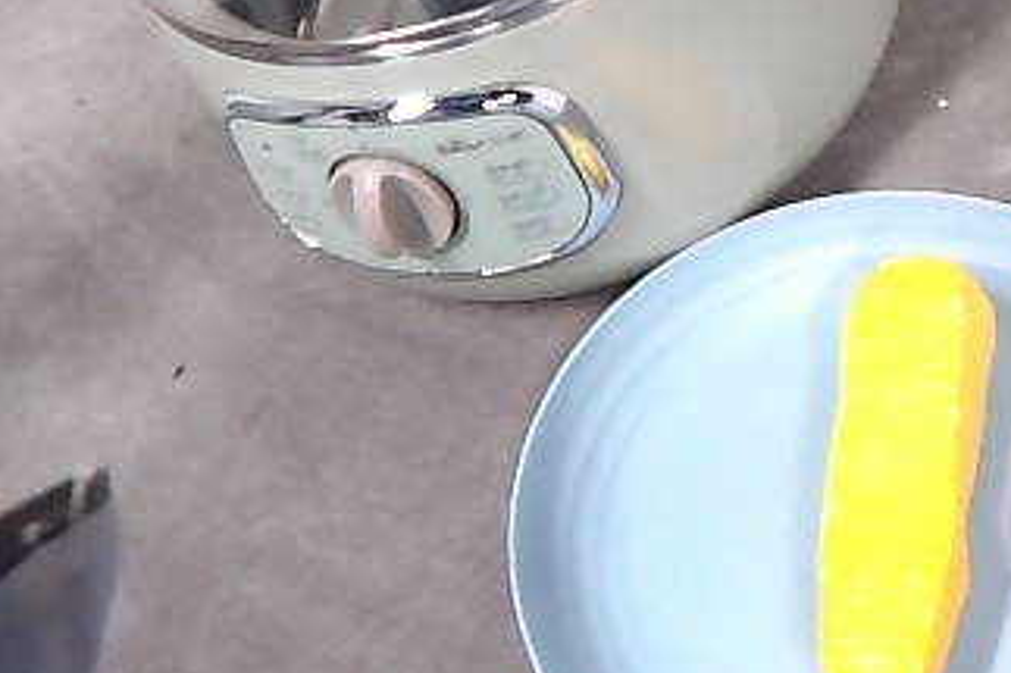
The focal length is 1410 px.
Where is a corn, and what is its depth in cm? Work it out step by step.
Position in the image: (918, 317)
Edge pixels: (828, 487), (968, 502)
Span in pixels = √((968 - 828)² + (502 - 487)²) = 141 px
Actual span ≈ 3.5 cm
Distance = focal length × actual span / span in pixels = 1410 × 3.5 / 141 = 35.0 cm
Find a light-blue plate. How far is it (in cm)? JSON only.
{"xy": [662, 533], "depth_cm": 41.0}
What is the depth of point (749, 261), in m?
0.442
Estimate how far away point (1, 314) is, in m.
0.564
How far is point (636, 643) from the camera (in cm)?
39.2
